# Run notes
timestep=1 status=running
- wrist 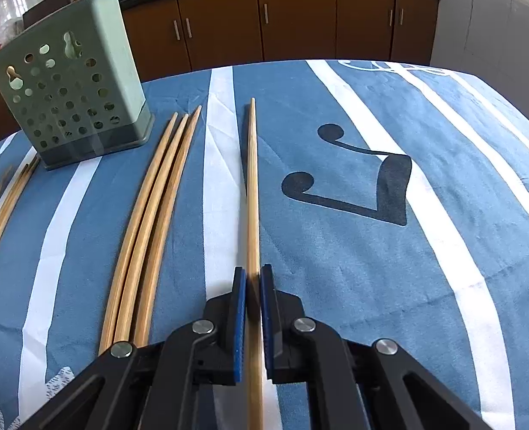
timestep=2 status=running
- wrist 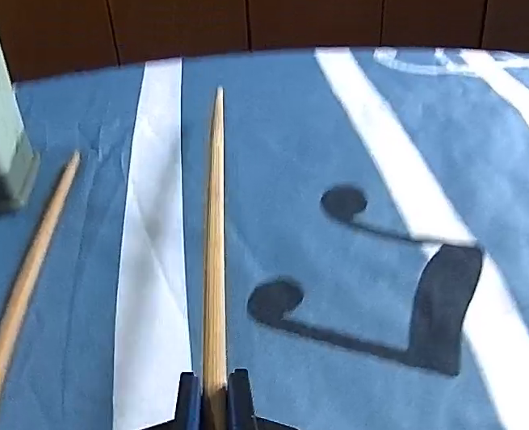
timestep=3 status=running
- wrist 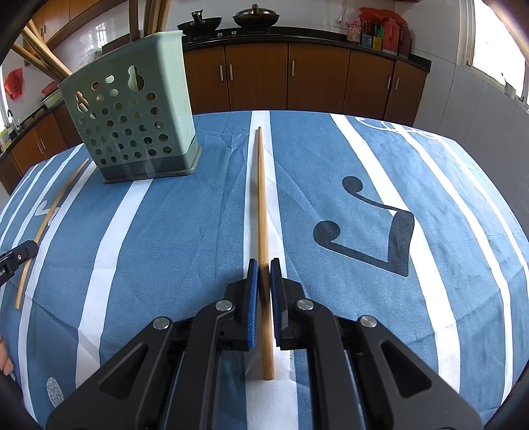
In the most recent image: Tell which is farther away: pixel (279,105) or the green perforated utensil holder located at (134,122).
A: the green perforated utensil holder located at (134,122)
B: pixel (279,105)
B
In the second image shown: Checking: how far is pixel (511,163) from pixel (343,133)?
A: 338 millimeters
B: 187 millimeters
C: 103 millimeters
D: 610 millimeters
C
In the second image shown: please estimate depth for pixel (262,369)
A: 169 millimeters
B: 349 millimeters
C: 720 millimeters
A
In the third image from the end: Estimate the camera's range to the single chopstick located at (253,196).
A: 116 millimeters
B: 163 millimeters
B
